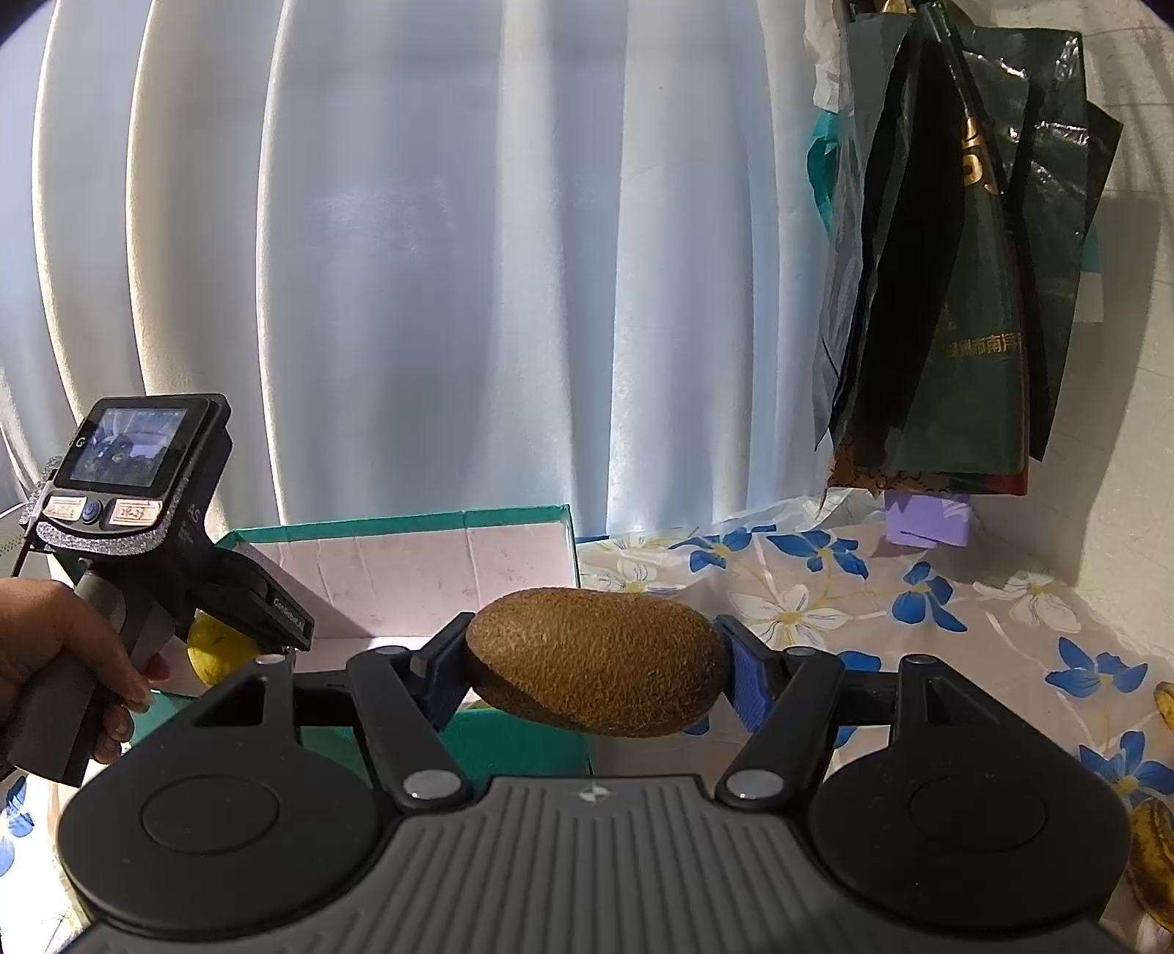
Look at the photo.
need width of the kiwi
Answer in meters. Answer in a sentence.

From the image, the width of the kiwi is estimated at 0.031 meters.

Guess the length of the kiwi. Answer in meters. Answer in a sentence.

Based on the photo, the length of the kiwi is estimated at 0.056 meters.

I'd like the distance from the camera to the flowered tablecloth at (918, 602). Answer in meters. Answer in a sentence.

The flowered tablecloth appears at a camera distance of 0.398 meters.

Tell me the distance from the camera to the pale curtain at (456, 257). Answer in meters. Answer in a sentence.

The camera is separated from the pale curtain by 0.455 meters.

